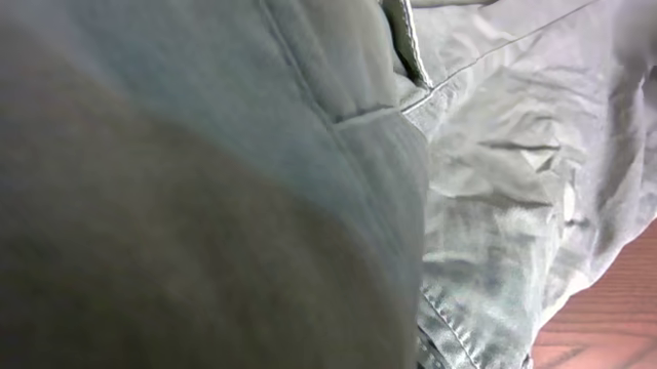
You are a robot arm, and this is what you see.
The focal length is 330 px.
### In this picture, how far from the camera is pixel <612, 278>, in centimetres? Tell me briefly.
Pixel <612, 278> lies at roughly 32.5 centimetres from the camera.

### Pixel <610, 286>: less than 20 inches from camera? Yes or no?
Yes

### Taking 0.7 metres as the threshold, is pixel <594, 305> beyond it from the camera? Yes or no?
No

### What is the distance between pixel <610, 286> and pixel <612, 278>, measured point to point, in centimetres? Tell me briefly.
Pixel <612, 278> lies at a distance from pixel <610, 286> of about 0.8 centimetres.

